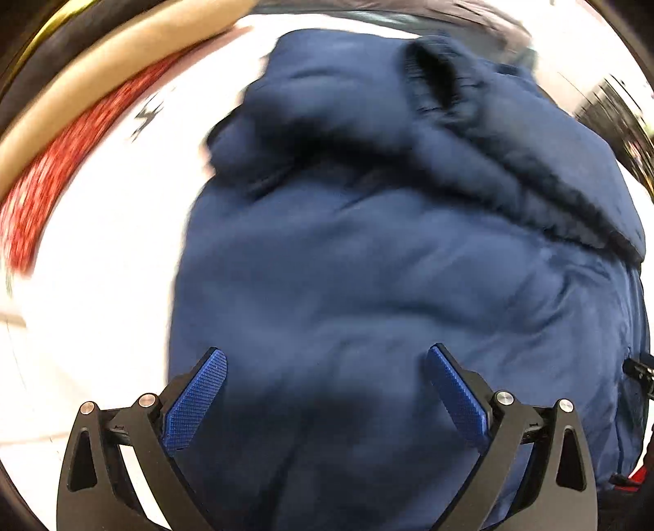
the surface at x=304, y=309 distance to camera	12.5 cm
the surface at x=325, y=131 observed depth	12.3 cm
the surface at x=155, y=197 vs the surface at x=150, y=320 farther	the surface at x=155, y=197
